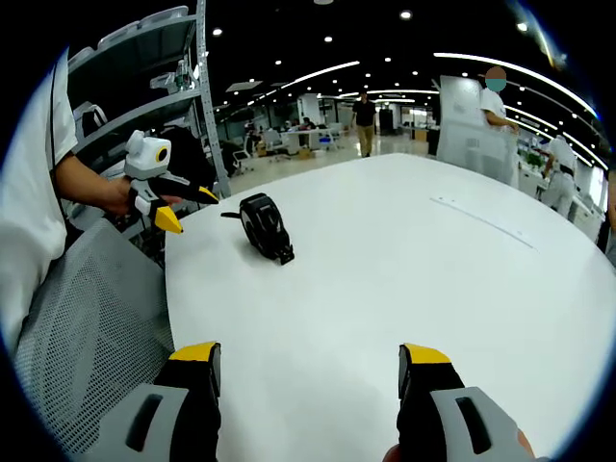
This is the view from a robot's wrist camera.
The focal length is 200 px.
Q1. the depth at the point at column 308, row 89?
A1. Close to 486.8 cm.

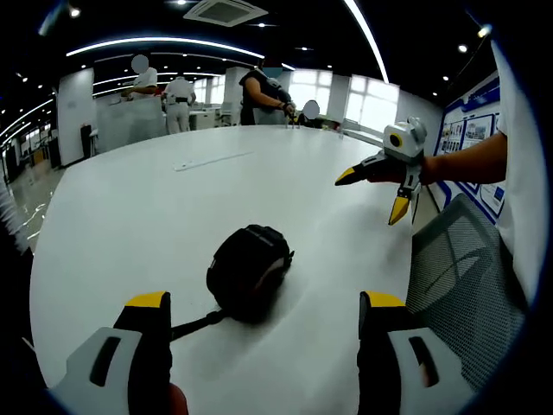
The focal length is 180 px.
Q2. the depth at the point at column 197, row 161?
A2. Close to 53.7 cm.

